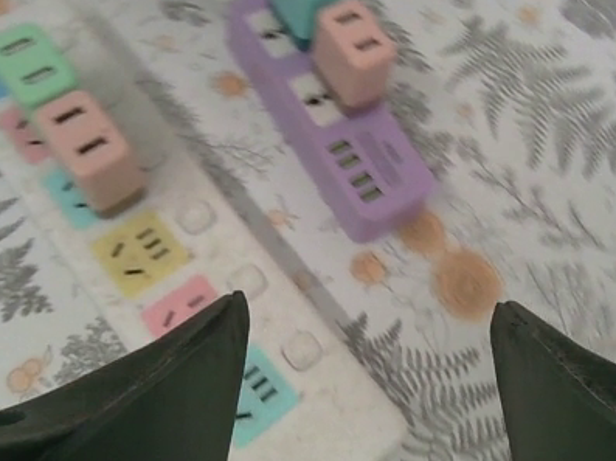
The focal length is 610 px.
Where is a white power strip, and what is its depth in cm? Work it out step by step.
Pixel: (315, 427)
Opposite edges: (98, 305), (230, 208)
Size in the image = √((230 − 98)² + (305 − 208)²) = 164 px
True size ≈ 7.5 cm
Depth = focal length × true size / size in the image = 610 × 7.5 / 164 = 27.9 cm
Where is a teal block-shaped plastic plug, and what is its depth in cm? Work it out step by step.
Pixel: (28, 62)
Opposite edges: (0, 80), (56, 50)
Size in the image = √((56 − 0)² + (80 − 50)²) = 64 px
True size ≈ 2.6 cm
Depth = focal length × true size / size in the image = 610 × 2.6 / 64 = 24.8 cm
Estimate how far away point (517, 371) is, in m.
0.123
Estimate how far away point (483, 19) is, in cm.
42.4
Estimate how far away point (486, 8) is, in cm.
42.9
